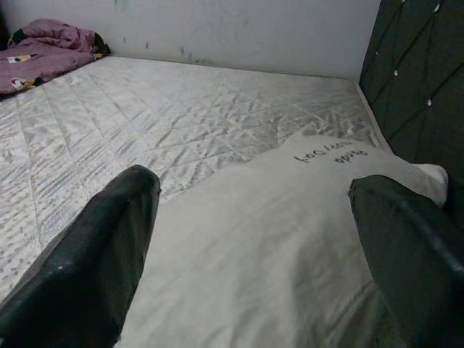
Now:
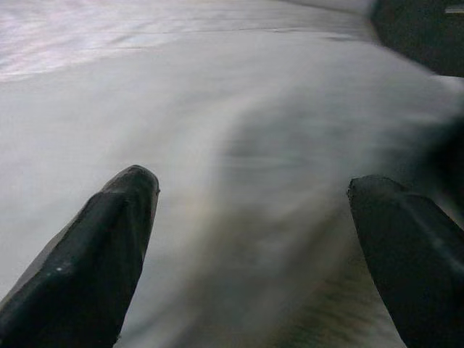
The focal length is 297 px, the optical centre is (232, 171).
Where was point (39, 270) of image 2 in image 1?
on the gripper
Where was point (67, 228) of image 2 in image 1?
on the gripper
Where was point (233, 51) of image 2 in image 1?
[280, 203]
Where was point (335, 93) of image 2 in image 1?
[349, 227]
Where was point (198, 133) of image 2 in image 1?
[279, 285]
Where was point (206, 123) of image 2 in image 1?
[282, 275]
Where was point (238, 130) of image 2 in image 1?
[300, 277]
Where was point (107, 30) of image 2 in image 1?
[149, 134]
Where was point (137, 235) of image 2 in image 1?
on the gripper
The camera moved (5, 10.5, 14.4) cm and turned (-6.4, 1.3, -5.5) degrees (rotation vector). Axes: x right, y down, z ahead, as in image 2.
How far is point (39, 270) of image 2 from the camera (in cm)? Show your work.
In image 1: it moves with the camera, so can't triangulate
Depth by eye ≈ 5.6 cm
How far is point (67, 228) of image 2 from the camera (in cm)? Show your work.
In image 1: it moves with the camera, so can't triangulate
Depth by eye ≈ 6.7 cm
